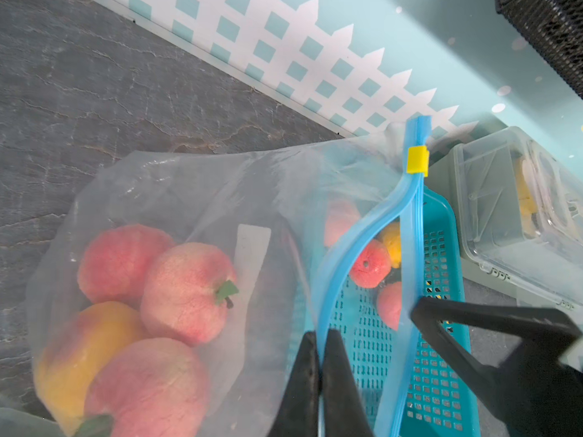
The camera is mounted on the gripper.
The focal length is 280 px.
**How wide do my fingers need to spread to hold the peach @ (123, 251)? In mm, please. A rough figure will do.**
60 millimeters

**How far off is the yellow fruit @ (107, 325) from whoever took this picture? In mm, please. A rough figure will do.**
221 millimeters

